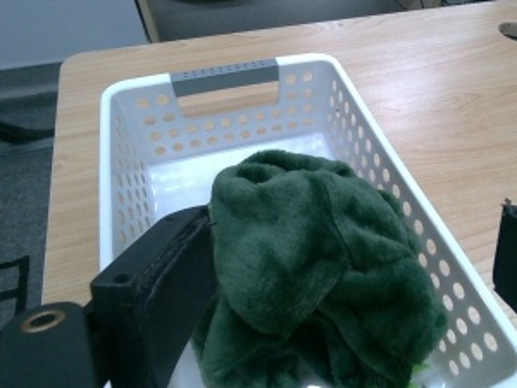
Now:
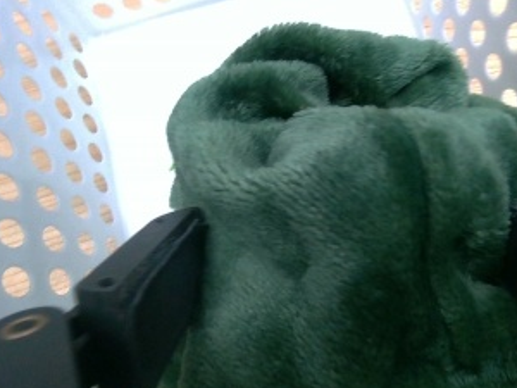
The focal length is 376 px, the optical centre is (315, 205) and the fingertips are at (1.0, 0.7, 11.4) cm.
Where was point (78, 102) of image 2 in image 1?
[142, 194]
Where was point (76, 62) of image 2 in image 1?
[142, 175]
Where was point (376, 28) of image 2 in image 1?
[312, 154]
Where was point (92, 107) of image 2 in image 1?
[146, 199]
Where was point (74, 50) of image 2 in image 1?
[141, 169]
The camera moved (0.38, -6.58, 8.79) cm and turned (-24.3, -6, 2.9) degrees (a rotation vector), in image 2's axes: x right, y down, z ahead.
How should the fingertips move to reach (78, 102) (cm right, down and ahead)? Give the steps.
Same point in image 1: (142, 194)
Lens distortion: small
With the camera's turn undone = (142, 194) rotated by (24.3, 6, -2.9) degrees = (169, 35)
Disparity in x = 169 − 78 = 91 px
Pixels from centre = 169 − 315 = -146 px
Depth = (focal length × move right − pixels from centre × move ahead) ÷ disparity = (376 × 0.38 − (-146) × 8.79) ÷ 91 = (142.88 − (-1283.34)) ÷ 91 = 1426.22 ÷ 91 = 15.7 cm
Right of the camera ≈ -10.1 cm
Down from the camera ≈ -4.3 cm
Offset = (right, down, depth) − fingertips = (-10.1, -4.3, 15.7) − (1.0, 0.7, 11.4) = (-11.1, -5.0, 4.3) cm
Between the fingers? no
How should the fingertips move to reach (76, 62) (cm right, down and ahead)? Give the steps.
Same point in image 1: (142, 175)
Lens distortion: small
With the camera's turn undone = (142, 175) rotated by (24.3, 6, -2.9) degrees = (164, 13)
Disparity in x = 164 − 76 = 88 px
Pixels from centre = 164 − 315 = -151 px
Depth = (focal length × move right − pixels from centre × move ahead) ÷ disparity = (376 × 0.38 − (-151) × 8.79) ÷ 88 = (142.88 − (-1327.29)) ÷ 88 = 1470.17 ÷ 88 = 16.7 cm
Right of the camera ≈ -10.8 cm
Down from the camera ≈ -6.4 cm
Offset = (right, down, depth) − fingertips = (-10.8, -6.4, 16.7) − (1.0, 0.7, 11.4) = (-11.8, -7.1, 5.3) cm
Between the fingers? no
